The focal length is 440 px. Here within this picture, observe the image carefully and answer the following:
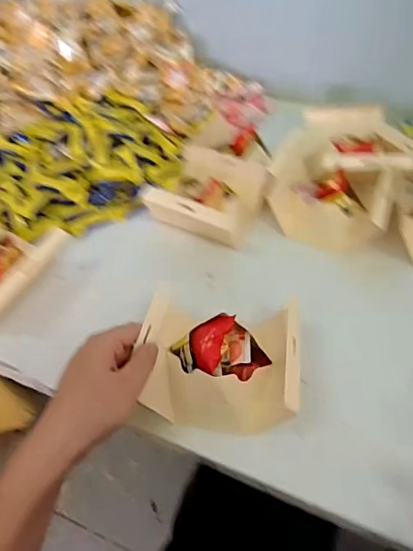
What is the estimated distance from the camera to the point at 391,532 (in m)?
0.38

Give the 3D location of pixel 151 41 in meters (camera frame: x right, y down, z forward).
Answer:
(-0.097, -0.413, 0.755)

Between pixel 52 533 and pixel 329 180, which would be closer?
pixel 329 180

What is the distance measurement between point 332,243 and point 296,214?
62 millimetres

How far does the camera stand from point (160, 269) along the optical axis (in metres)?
0.58

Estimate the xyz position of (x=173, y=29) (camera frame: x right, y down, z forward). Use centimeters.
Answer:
(-6.2, -46.4, 80.5)

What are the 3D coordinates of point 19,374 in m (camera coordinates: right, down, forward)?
(-0.205, 0.109, 0.480)

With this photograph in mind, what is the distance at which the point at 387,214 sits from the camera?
55.6 centimetres

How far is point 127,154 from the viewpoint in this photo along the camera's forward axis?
66.7cm

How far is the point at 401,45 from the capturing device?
97.2 cm

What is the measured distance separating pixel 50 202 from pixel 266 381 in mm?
393

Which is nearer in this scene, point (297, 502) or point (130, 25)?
point (297, 502)

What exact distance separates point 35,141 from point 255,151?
0.33m

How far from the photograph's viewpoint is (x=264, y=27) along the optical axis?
1157 mm

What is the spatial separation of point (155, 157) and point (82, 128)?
0.403ft

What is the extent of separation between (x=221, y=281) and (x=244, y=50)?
0.92 m

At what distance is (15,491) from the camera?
337 millimetres

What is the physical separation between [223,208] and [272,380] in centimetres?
23.7

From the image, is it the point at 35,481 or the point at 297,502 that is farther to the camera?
the point at 297,502

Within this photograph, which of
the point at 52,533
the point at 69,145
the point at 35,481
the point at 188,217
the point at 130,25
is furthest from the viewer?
the point at 52,533

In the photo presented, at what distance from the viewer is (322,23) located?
1.07 metres

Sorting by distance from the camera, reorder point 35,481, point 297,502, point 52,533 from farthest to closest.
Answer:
1. point 52,533
2. point 297,502
3. point 35,481

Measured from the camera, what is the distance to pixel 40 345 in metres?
0.50
